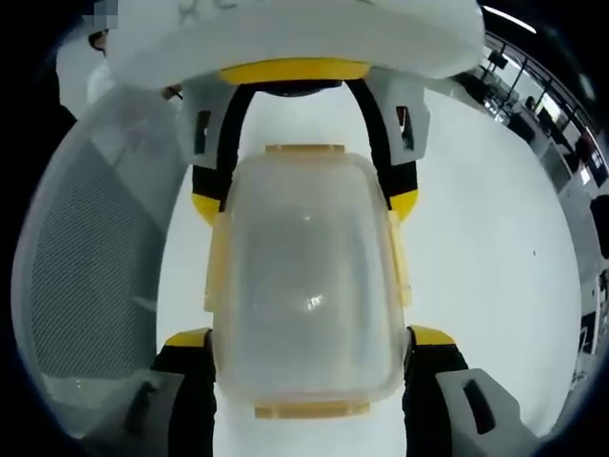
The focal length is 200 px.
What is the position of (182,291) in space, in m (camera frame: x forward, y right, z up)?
(0.168, -0.126, -0.058)

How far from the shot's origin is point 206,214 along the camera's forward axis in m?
0.125

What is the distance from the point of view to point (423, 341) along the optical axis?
7.7 cm

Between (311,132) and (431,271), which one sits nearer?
(431,271)

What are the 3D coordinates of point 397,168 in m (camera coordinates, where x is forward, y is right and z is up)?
(0.095, 0.047, 0.035)

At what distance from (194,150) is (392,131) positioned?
0.099 metres

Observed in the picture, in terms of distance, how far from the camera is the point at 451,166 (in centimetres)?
25.2

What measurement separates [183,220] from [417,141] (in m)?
0.231

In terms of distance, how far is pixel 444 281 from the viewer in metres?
0.179

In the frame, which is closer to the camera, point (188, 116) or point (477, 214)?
point (188, 116)

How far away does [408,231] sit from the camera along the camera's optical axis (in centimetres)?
20.1

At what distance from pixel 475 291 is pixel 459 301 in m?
0.033

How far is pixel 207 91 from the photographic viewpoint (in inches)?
2.39

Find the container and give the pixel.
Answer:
(304, 286)

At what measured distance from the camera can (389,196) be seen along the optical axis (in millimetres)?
110

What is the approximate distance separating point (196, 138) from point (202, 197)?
0.042 metres

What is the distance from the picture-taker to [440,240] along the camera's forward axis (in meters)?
0.199

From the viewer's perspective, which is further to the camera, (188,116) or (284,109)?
(284,109)
